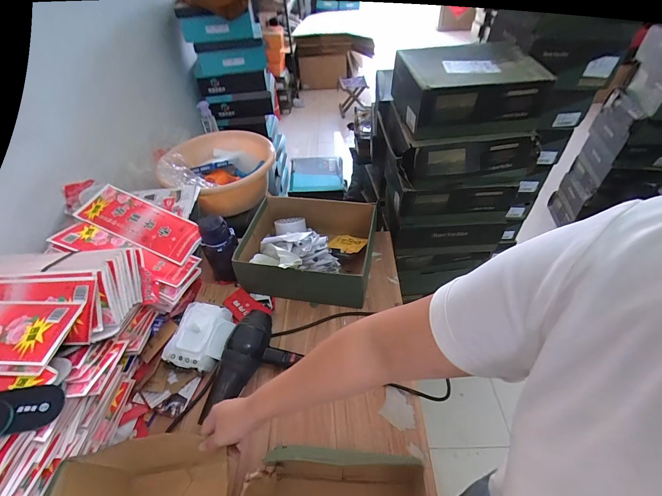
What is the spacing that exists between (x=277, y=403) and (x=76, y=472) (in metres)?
0.376

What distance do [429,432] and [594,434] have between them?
4.077 ft

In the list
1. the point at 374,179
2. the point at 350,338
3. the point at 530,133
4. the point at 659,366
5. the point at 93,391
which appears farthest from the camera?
the point at 374,179

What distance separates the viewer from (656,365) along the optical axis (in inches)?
6.65

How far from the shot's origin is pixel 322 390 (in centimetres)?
42.0

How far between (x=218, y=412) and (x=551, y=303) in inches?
17.72

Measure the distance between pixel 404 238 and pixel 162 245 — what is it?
67.1cm

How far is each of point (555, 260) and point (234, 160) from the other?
4.320 feet

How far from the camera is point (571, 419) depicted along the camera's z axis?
0.202 m

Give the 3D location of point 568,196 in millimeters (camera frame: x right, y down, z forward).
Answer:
(1399, -303, 1933)

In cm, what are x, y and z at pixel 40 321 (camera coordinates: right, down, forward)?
(-49.0, 12.4, 55.2)

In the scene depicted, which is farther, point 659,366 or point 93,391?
point 93,391

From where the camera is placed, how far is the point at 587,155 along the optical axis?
5.615 ft

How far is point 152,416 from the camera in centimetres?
66.0

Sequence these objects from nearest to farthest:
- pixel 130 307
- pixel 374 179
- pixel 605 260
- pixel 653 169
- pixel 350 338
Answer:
pixel 605 260
pixel 350 338
pixel 130 307
pixel 374 179
pixel 653 169

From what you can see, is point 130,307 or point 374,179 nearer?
point 130,307

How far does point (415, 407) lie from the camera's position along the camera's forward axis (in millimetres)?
648

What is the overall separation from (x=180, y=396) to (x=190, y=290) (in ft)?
0.847

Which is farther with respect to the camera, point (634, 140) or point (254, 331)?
point (634, 140)

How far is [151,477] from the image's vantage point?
56.2cm

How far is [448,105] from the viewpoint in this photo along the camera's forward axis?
78.1 cm

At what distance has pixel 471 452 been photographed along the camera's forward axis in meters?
1.215

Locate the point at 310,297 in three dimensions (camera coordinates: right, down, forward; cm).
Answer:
(-5.3, 12.4, 81.8)
